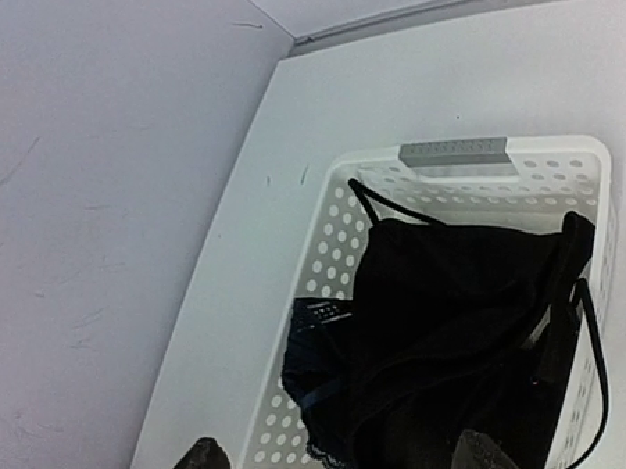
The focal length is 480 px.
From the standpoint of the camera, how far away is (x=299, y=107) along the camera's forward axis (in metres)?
0.586

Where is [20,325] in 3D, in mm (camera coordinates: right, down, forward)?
(-341, 107, 479)

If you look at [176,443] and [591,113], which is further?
[176,443]

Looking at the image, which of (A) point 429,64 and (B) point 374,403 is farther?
(A) point 429,64

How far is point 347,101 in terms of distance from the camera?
52.2 cm

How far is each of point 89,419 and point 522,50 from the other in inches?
25.39

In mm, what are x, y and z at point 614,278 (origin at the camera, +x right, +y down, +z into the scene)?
(193, 30, 264)

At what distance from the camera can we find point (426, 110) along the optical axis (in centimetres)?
43.3

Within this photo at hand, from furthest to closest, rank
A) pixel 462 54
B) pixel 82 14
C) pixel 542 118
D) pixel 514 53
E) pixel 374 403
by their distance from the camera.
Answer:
1. pixel 82 14
2. pixel 462 54
3. pixel 514 53
4. pixel 542 118
5. pixel 374 403

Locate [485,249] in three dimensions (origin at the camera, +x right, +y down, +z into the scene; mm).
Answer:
(108, 10, 287)

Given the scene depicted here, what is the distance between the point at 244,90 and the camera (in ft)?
2.153

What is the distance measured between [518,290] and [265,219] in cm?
34.7

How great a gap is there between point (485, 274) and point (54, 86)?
0.495 meters

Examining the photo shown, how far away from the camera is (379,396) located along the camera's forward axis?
23.0 centimetres

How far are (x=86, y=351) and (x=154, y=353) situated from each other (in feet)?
0.310

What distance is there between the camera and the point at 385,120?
46.8cm

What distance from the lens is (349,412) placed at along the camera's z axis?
0.239 m

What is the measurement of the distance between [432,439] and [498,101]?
0.285 metres

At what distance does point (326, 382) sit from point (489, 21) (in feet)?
1.215

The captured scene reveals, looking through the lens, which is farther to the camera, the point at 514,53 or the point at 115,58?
the point at 115,58

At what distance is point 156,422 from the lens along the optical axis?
0.558m

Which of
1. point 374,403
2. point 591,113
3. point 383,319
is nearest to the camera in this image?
point 374,403

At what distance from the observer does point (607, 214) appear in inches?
8.18
